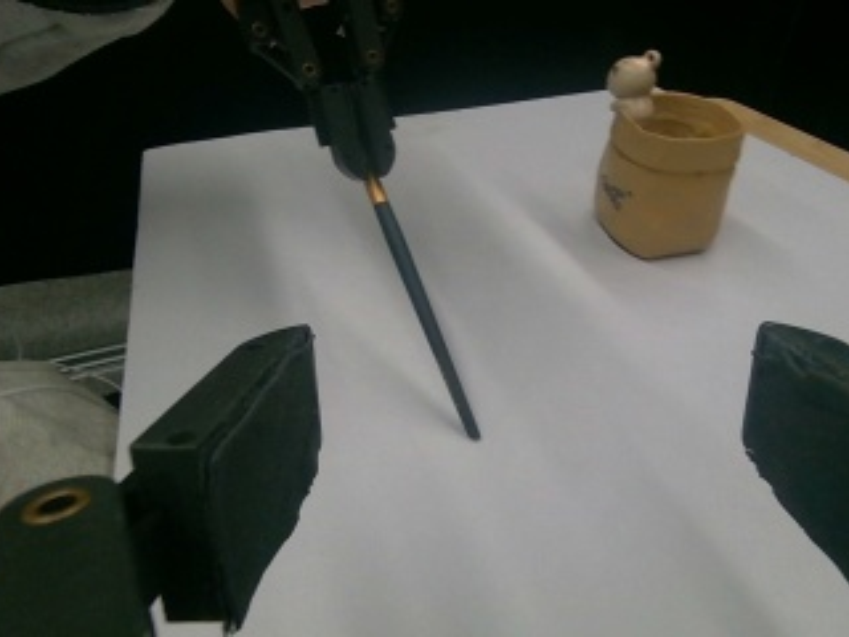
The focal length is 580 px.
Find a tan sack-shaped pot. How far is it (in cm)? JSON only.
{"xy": [672, 152], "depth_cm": 30.6}
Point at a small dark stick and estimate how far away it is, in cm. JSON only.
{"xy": [457, 391], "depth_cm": 24.4}
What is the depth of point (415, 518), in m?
0.211
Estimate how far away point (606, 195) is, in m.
0.357
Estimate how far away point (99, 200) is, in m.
1.303
